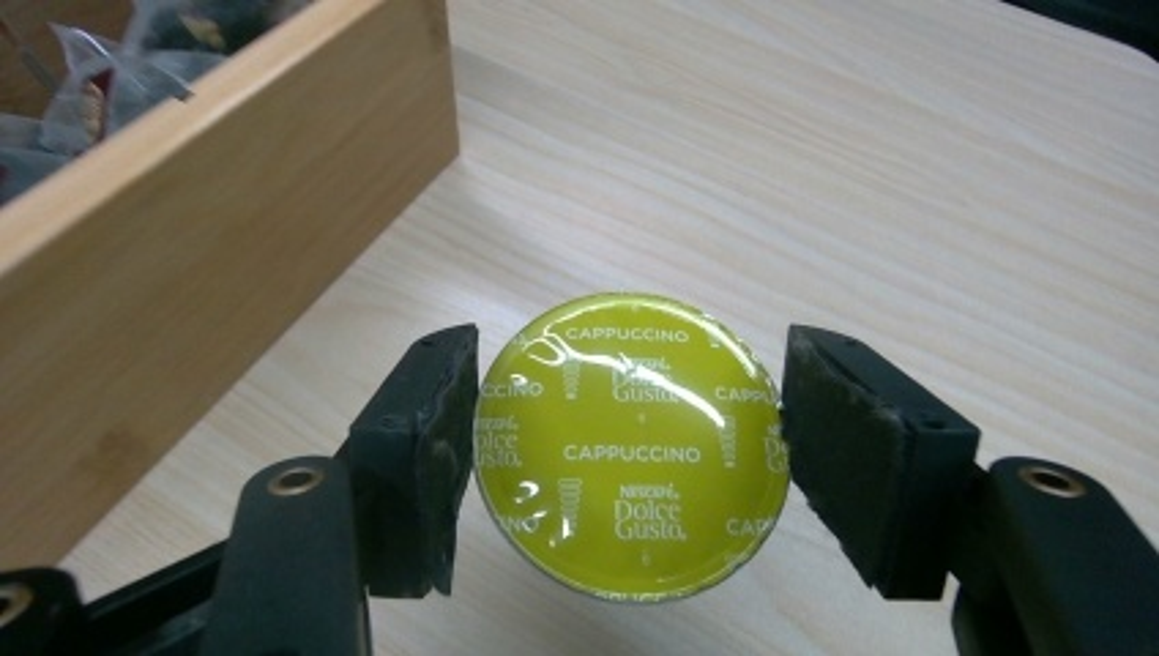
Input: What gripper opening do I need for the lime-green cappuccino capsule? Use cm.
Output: About 4 cm
